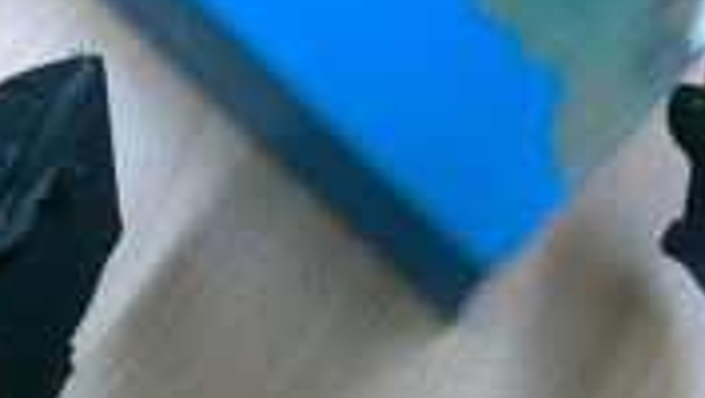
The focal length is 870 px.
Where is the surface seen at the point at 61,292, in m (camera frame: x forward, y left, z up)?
(0.082, 0.028, -0.009)

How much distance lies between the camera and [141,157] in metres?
0.117

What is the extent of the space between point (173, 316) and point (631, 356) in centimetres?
5.7

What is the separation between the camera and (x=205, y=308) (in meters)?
0.109

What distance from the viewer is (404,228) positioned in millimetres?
101

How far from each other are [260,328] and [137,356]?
15 mm

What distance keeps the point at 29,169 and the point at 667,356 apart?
0.078 metres

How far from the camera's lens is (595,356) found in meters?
0.108

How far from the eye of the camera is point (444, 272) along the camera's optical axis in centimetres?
10.1

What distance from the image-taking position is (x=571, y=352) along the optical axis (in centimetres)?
10.8

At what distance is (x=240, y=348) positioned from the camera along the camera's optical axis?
10.8 cm

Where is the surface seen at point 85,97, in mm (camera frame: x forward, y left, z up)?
(88, 27, 11)

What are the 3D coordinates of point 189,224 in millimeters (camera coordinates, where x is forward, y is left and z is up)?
(113, 21, -3)

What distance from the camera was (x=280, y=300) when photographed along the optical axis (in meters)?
0.110

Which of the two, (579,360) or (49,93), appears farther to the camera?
(579,360)

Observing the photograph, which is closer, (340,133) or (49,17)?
(340,133)

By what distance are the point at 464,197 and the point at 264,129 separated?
0.031 meters

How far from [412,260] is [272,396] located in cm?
2.3

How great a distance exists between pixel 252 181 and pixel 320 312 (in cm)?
2.0

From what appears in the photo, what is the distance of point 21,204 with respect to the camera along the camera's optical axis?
0.242 ft
